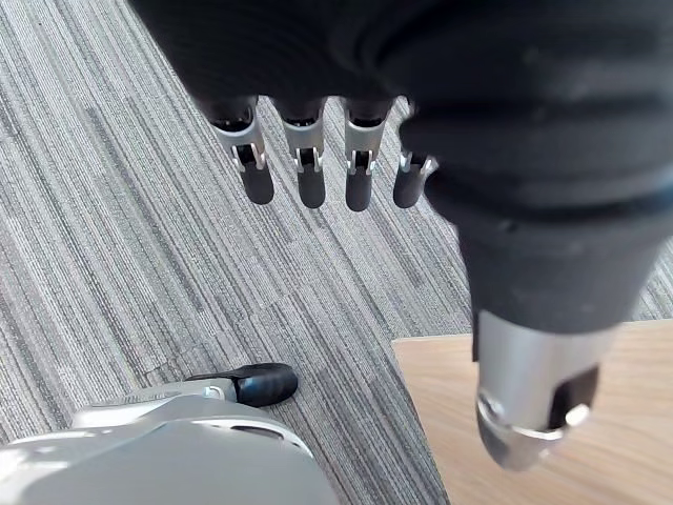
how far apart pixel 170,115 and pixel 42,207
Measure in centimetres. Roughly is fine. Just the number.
27
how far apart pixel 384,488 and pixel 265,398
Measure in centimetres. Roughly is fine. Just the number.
28
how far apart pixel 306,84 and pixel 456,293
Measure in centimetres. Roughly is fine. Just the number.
72
